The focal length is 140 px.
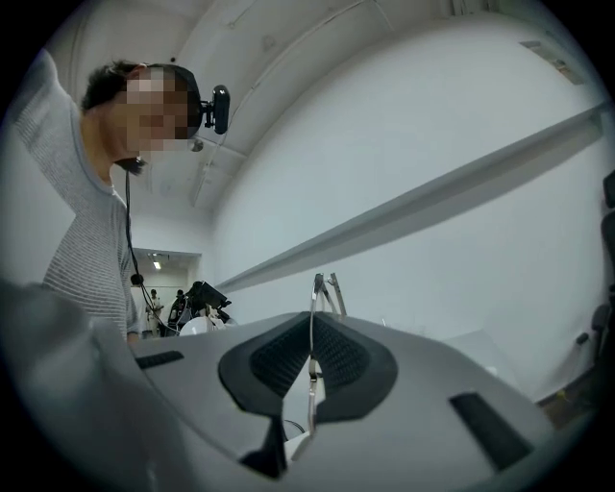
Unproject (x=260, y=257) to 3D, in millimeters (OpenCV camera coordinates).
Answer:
(-488, 148, 1424)

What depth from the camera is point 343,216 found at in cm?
83.4

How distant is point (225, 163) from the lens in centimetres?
201.6

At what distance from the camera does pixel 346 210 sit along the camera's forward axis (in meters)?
0.82

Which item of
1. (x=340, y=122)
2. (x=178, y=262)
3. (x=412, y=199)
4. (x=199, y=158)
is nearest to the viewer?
(x=412, y=199)

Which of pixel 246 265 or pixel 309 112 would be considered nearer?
pixel 309 112

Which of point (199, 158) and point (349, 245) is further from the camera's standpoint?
point (199, 158)

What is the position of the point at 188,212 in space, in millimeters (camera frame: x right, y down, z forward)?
(-2699, -667, 2671)

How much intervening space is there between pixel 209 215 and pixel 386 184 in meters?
3.66

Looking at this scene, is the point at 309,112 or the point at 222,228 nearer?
the point at 309,112

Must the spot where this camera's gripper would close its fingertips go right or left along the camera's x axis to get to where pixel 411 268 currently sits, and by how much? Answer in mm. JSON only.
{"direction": "right", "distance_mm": 544}

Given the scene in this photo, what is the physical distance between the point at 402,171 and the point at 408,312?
734 mm

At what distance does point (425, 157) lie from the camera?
532 millimetres

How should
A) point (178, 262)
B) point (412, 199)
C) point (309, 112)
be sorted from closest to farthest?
point (412, 199)
point (309, 112)
point (178, 262)

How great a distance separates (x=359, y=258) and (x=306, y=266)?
459mm

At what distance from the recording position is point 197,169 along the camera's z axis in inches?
80.63

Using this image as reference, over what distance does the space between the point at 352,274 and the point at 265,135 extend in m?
2.02

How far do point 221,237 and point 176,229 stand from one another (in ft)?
4.17

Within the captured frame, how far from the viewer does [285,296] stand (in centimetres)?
130.3

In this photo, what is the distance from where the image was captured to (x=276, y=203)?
1.31 meters

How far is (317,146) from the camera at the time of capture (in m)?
1.02

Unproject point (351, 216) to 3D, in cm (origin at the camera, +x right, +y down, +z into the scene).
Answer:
(24.1, -14.7, 79.9)

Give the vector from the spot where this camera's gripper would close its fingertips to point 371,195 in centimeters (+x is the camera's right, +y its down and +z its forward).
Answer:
(34.3, -30.6, 61.6)

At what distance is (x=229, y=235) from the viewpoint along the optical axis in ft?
6.98

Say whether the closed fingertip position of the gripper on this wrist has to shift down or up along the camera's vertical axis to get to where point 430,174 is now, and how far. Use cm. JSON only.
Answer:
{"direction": "up", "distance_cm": 37.0}

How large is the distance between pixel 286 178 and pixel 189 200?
293.4 centimetres

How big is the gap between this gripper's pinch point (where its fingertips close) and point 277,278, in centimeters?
137.3
